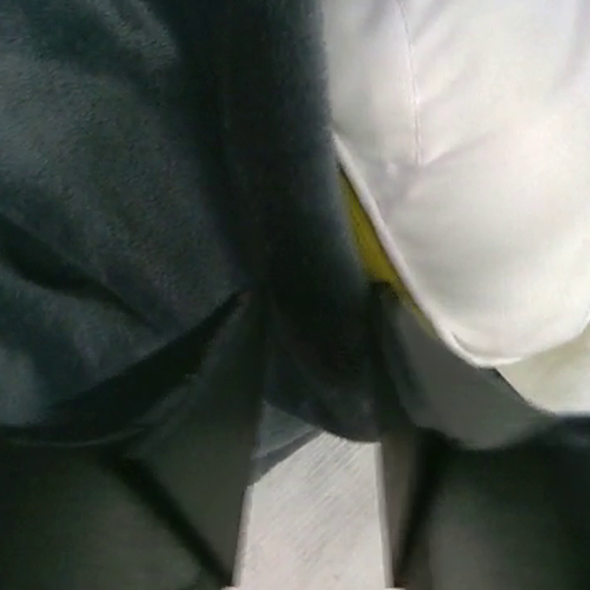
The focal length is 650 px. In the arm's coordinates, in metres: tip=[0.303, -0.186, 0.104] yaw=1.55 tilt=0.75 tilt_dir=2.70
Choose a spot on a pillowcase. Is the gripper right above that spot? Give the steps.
Pillowcase: at (528, 98)
Where the gripper would land: (320, 294)
Gap right in the picture: about 0.040 m
Gap up in the picture: about 0.045 m
Picture right, in the arm's axes = (cos(yaw), sin(yaw)) = (cos(1.55), sin(1.55)) = (0.021, 1.000)
Picture up, in the arm's axes = (-sin(yaw), cos(yaw)) = (-1.000, 0.021)
Move = gap right * picture right + gap up * picture up = 0.040 * (0.021, 1.000) + 0.045 * (-1.000, 0.021) = (-0.044, 0.041) m
New position = tip + move = (0.303, -0.186) + (-0.044, 0.041) = (0.259, -0.145) m
Length of the move = sqrt((-0.044)^2 + 0.041^2) = 0.060 m
Lined up (within 0.02 m)? 0.060 >= 0.02, so no
